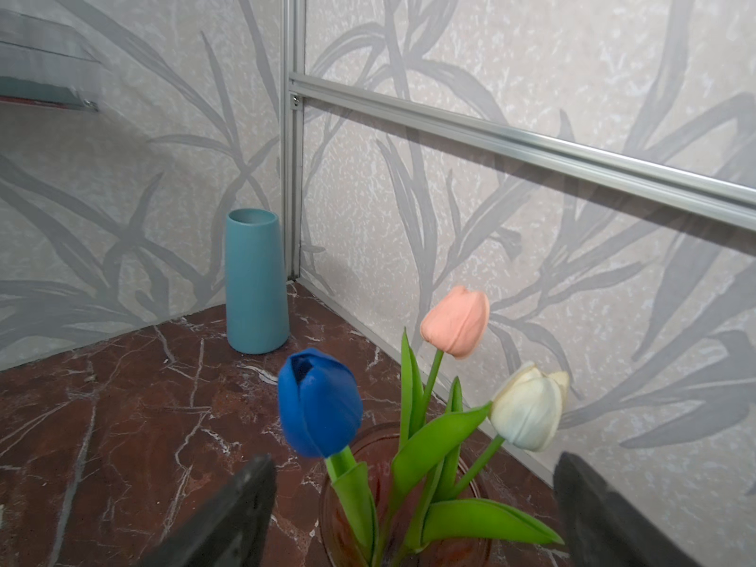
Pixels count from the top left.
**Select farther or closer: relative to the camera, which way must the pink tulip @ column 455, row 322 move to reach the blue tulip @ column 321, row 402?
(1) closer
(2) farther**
1

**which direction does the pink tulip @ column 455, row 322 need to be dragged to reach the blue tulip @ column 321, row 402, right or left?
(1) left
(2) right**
1

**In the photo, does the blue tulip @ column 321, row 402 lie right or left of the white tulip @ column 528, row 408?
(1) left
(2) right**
1

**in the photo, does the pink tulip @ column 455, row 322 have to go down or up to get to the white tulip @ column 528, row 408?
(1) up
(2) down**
2

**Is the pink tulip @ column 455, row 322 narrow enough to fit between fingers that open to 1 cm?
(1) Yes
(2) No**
2

